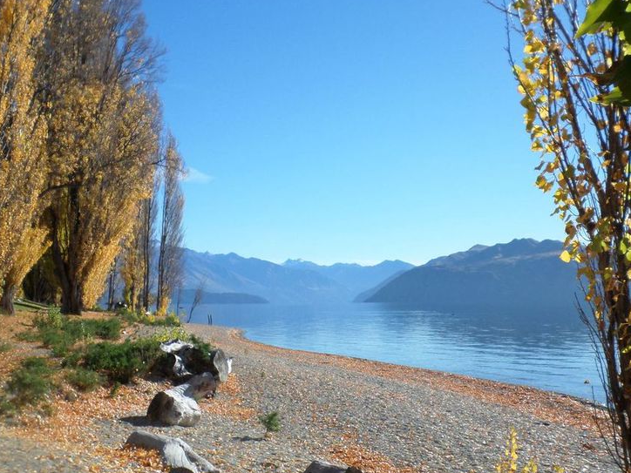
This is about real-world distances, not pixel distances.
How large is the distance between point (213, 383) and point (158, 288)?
83.5 feet

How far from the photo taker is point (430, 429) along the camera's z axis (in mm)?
15028

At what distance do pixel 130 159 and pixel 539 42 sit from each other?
22.2 metres

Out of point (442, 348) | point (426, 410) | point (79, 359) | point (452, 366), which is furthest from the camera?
point (442, 348)

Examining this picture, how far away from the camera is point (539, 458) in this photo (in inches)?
524

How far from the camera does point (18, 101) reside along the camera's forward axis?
15.8m

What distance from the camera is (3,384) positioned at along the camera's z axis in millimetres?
10378

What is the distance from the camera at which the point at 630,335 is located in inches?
102

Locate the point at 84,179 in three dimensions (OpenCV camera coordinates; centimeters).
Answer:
(-808, -202, 2163)

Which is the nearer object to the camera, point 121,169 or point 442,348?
point 121,169

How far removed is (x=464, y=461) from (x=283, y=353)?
25.7 meters

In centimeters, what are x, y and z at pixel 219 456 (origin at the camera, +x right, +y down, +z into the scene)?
(-152, 347, 988)

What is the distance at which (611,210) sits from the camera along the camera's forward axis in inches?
103

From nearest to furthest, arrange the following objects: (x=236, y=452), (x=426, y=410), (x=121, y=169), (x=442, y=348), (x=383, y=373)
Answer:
(x=236, y=452) → (x=426, y=410) → (x=121, y=169) → (x=383, y=373) → (x=442, y=348)

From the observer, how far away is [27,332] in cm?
1622

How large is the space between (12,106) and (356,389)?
42.6 feet

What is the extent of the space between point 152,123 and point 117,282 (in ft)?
51.3

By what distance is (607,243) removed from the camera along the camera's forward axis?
2.54m

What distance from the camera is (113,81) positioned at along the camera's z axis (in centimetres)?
2428

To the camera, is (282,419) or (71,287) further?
(71,287)

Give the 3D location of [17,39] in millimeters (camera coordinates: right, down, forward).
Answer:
(-7614, -5039, 15676)

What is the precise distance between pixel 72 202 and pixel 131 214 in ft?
7.63

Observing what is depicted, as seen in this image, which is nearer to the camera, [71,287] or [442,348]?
[71,287]
